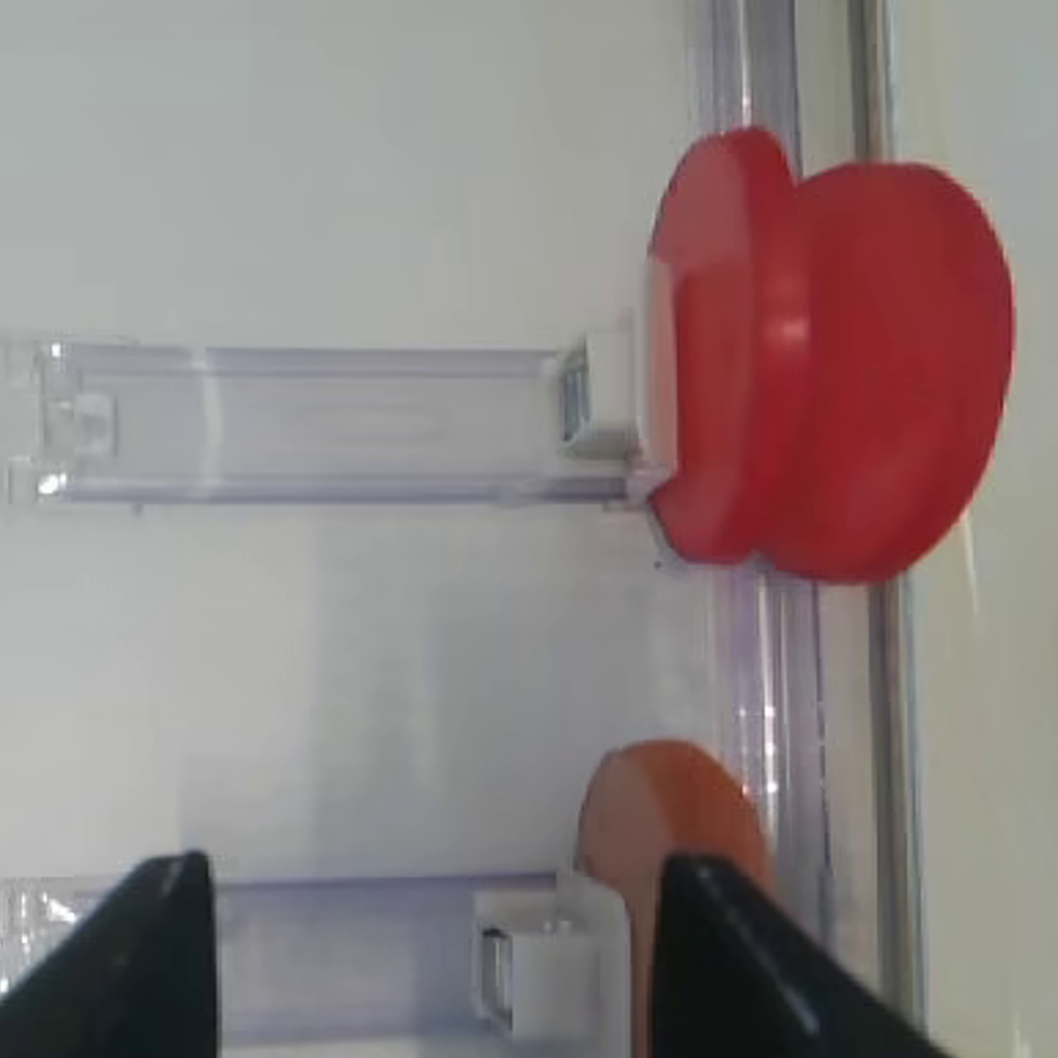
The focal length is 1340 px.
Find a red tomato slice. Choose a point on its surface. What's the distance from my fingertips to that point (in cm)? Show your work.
Where the fingertips would meet: pixel (439, 907), depth ~ 12.1 cm
Red tomato slice: pixel (727, 239), depth ~ 23.3 cm
Forward = object depth - fingertip depth = 23.3 - 12.1 = 11.2 cm
Right of the fingertips ~ 5.1 cm
Down from the fingertips ~ -9.0 cm
Straight-line distance = sqrt(forward**2 + right**2 + down**2) = sqrt(11.2**2 + 5.1**2 + (-9.0)**2) = 15.2 cm
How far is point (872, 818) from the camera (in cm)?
30.5
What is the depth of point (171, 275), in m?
0.30
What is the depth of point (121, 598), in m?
0.29
